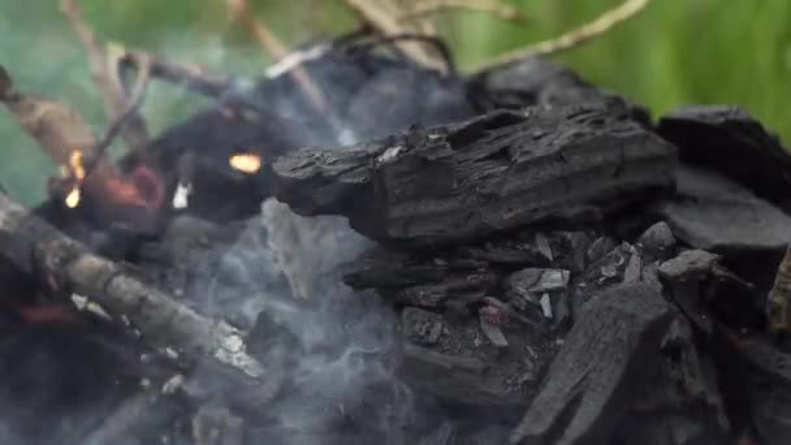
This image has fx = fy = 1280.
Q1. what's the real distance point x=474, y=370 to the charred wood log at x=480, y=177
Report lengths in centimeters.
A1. 7.0 centimeters

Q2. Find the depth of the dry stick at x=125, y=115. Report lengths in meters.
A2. 0.552 meters

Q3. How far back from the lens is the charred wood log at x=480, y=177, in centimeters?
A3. 43.3 centimeters

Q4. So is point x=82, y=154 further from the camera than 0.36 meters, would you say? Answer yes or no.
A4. yes

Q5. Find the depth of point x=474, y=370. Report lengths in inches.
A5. 15.7 inches

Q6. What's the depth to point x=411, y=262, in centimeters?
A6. 42.4 centimeters

